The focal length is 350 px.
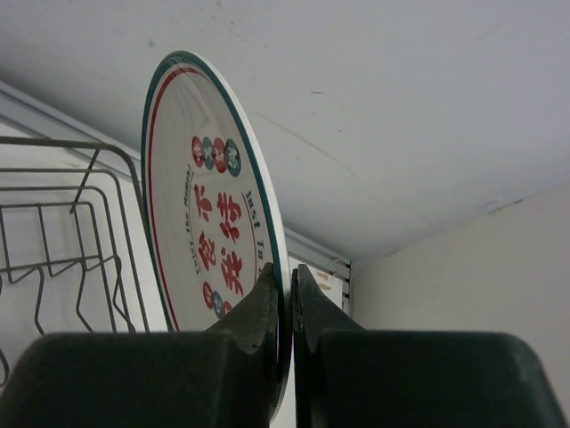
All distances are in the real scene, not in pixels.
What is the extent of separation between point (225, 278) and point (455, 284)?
1.452 feet

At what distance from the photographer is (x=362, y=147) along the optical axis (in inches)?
17.72

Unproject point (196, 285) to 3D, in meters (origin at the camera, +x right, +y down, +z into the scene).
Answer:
(-0.058, 0.043, 0.218)

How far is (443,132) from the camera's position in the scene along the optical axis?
1.356ft

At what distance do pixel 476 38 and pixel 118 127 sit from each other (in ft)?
1.349

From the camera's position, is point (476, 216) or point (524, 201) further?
point (476, 216)

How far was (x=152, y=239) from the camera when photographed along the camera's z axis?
0.257 metres

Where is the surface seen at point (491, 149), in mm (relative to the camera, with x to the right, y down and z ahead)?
(246, -82, 424)

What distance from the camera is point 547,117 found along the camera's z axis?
375mm

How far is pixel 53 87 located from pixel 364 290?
1.864 feet

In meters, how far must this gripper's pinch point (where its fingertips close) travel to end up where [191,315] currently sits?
0.109

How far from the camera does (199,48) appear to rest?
1.167ft

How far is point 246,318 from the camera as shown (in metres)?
0.087

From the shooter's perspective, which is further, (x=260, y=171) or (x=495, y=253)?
(x=495, y=253)

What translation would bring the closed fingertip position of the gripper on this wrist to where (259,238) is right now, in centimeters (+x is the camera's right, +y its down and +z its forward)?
(-1.1, -1.4, 0.4)

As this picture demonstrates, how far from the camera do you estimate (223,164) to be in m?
0.165

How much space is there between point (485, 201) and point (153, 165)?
46.2cm

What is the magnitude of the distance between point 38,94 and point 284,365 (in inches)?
17.96

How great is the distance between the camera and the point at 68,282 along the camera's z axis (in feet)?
1.127

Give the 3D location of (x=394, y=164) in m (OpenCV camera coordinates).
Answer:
(0.141, -0.069, 0.468)

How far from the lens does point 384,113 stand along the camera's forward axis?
15.81 inches

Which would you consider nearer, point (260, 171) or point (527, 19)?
point (260, 171)

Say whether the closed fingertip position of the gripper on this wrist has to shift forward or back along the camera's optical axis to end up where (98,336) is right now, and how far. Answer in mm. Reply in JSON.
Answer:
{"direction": "back", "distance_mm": 114}

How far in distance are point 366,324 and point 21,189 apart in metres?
0.538

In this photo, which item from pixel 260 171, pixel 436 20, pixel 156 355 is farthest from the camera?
pixel 436 20

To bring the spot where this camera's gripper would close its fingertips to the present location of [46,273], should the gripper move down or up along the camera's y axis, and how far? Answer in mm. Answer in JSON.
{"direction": "down", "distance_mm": 32}

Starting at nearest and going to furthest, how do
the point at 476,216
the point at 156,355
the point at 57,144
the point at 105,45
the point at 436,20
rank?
the point at 156,355
the point at 57,144
the point at 436,20
the point at 105,45
the point at 476,216
